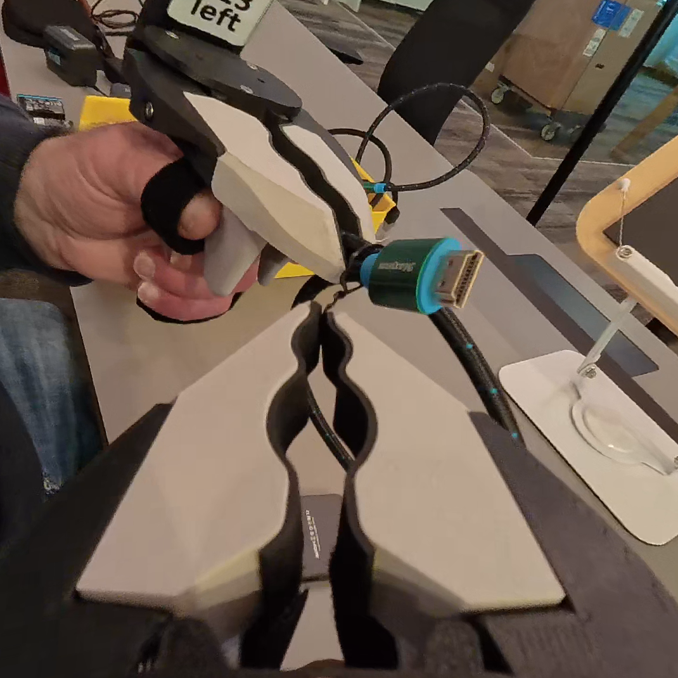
From the camera, how far is the surface at x=144, y=96? Answer: 7.2 in
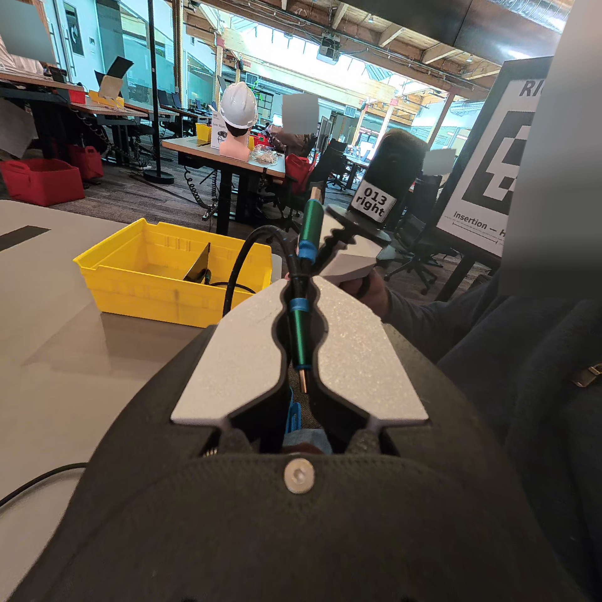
From the camera, how far is the grey table @ x=49, y=309? Answer: 16.3 in
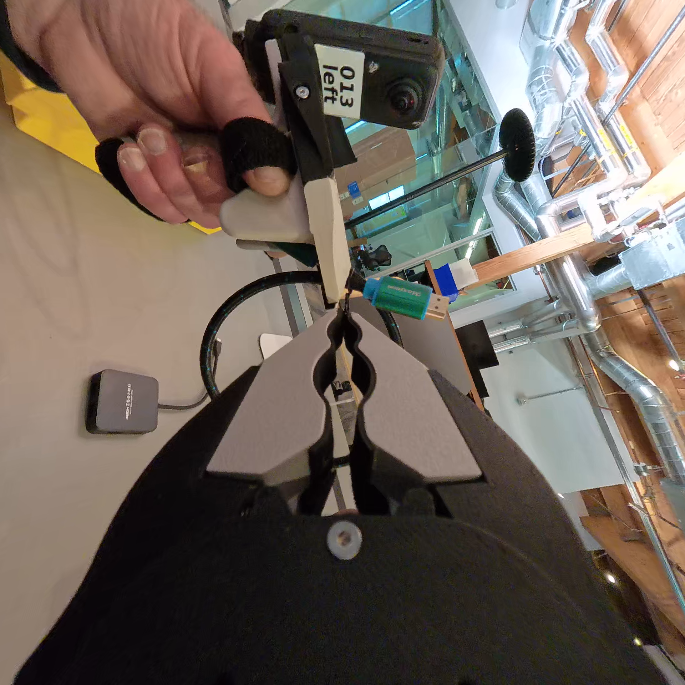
From the camera, how far is the pale table @ x=92, y=278? Answer: 12.2 in
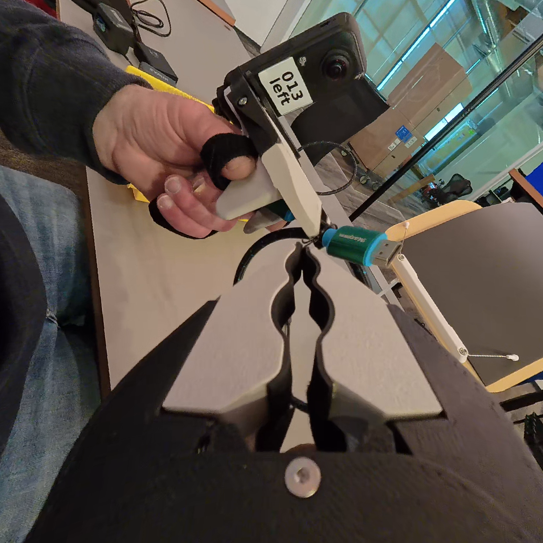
From the camera, how far is the grey bench @ x=141, y=286? Answer: 15.6 in
